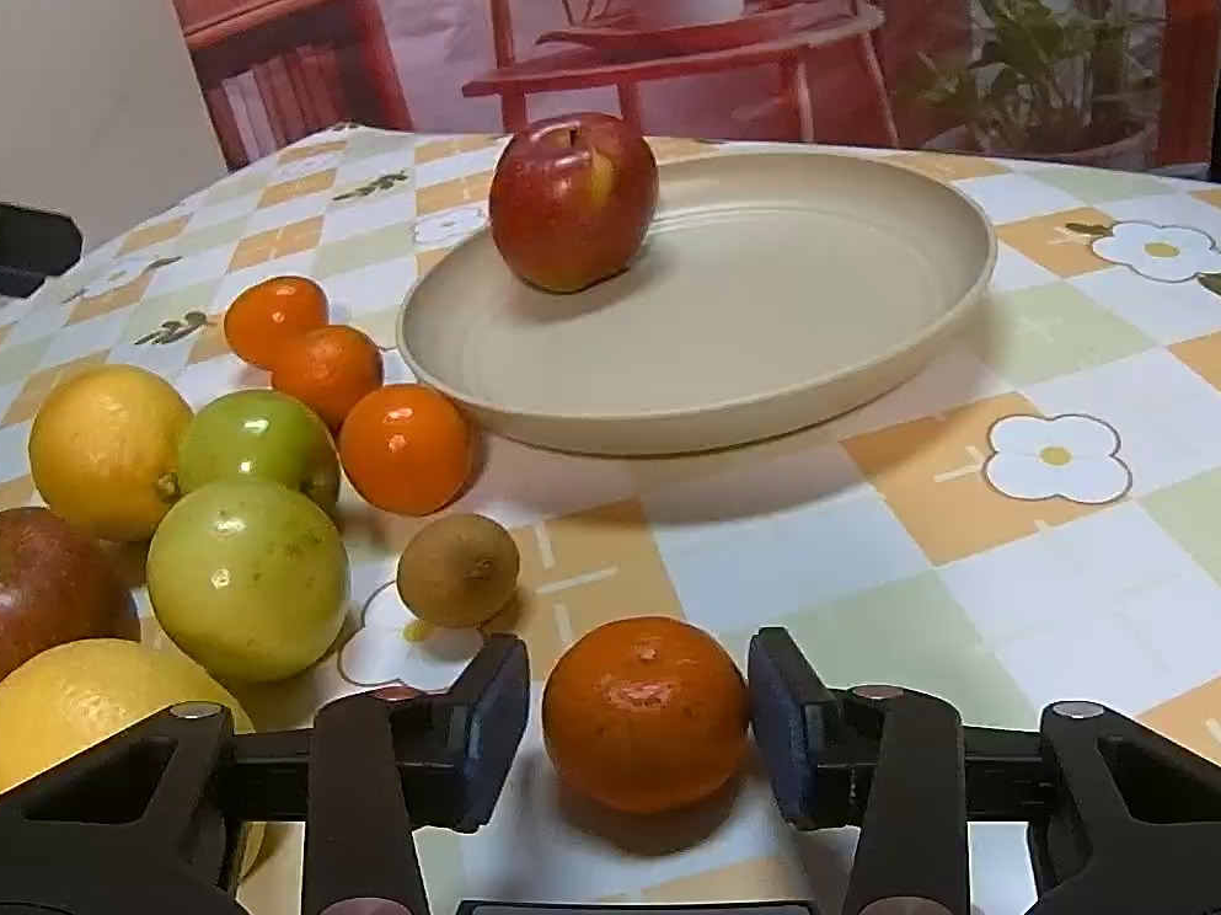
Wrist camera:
**Judging sizes from this photo as if everything were the same distance away, would you overestimate or underestimate the size of the small orange fruit seen at <642, 701> relative to the brown kiwi seen at <458, 567>?**
overestimate

**Sorting objects by depth in ascending order, with depth measured from the camera, which comes last, the red apple seen at <573, 190> or the brown kiwi seen at <458, 567>?**
the red apple

**Which item needs only a narrow doorway for the arm to carry it through, the red apple seen at <573, 190> or the brown kiwi seen at <458, 567>?**
the brown kiwi

**Would a computed width ratio of the red apple seen at <573, 190> over the brown kiwi seen at <458, 567> below one be a mistake?**
yes

